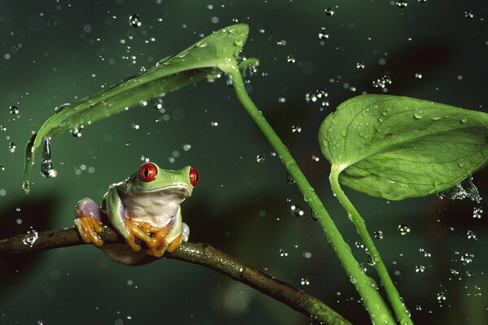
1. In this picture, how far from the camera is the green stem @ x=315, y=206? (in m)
0.280
